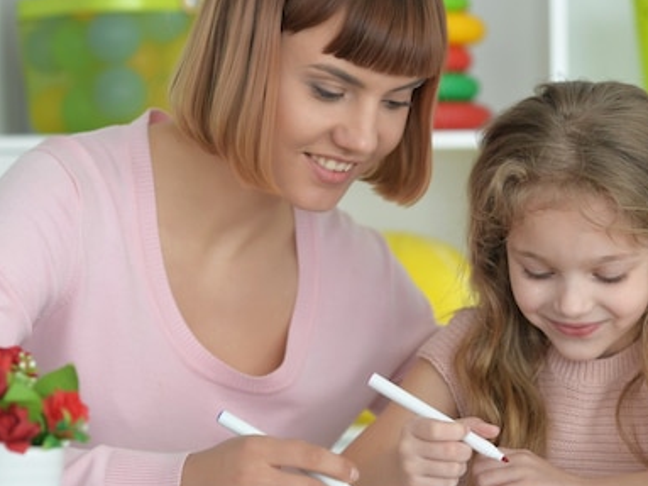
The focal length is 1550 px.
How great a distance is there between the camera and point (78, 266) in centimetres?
157

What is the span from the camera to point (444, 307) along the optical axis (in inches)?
92.8

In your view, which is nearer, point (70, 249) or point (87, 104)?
point (70, 249)

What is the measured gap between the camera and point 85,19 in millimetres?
2504

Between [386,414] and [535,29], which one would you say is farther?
[535,29]

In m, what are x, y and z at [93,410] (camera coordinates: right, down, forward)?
(-0.24, 0.17, 1.62)

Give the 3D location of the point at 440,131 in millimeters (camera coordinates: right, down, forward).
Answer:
(186, -178, 2468)

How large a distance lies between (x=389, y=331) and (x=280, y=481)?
589 millimetres

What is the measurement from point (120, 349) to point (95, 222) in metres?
0.13

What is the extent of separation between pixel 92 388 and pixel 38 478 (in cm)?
58

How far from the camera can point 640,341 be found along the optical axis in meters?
1.53

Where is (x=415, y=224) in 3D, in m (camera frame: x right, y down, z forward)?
(0.16, -0.03, 2.71)

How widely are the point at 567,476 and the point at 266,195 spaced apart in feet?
1.74

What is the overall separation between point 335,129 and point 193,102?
17 centimetres

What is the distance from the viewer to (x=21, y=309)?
1.43 meters

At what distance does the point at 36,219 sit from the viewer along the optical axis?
1.50 m

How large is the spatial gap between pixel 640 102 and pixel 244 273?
1.51ft

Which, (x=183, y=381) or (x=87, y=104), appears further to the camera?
(x=87, y=104)

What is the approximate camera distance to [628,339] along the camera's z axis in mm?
1547

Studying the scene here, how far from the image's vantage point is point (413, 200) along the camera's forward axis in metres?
1.72

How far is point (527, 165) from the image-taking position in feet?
4.91
